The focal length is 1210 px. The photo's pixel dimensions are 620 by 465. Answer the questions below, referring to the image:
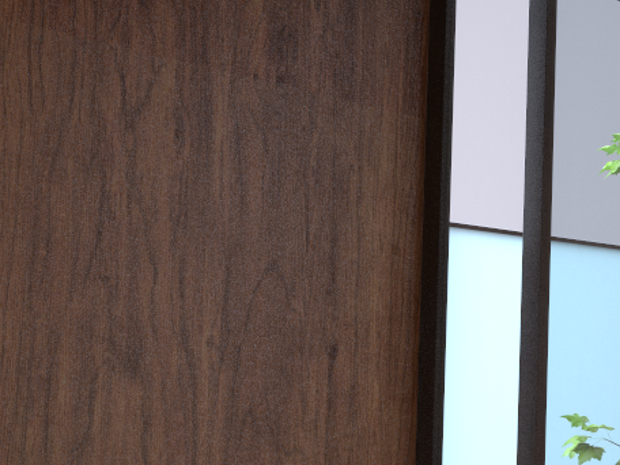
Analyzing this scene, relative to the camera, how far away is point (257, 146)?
7.46ft

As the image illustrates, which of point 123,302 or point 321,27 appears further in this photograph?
point 321,27

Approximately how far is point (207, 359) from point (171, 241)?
0.23m

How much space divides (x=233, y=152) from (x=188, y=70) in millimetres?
179

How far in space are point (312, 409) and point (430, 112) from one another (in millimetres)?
727

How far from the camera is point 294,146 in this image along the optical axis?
7.71 feet

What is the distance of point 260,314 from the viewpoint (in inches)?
89.4

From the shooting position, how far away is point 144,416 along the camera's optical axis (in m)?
2.05

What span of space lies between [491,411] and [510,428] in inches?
2.3

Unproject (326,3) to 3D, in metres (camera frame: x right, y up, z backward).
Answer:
(0.03, 0.46, -2.43)

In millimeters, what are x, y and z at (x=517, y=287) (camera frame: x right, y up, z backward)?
(428, -114, -2498)

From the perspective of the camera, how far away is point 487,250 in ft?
8.38

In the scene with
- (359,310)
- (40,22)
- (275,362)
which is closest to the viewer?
(40,22)

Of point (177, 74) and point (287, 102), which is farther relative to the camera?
point (287, 102)

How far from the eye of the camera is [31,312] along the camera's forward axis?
1.89 m

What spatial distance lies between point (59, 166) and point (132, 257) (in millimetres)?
210

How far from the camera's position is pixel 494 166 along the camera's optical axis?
8.40 feet

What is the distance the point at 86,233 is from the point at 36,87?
0.25 metres

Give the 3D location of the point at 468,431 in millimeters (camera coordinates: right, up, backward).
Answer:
(335, -422, -2551)

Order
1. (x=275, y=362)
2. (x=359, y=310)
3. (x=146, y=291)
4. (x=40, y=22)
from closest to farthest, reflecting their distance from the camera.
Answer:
(x=40, y=22) < (x=146, y=291) < (x=275, y=362) < (x=359, y=310)

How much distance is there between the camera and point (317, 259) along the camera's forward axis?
2.39m

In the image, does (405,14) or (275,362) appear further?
(405,14)

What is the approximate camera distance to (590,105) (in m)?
2.42
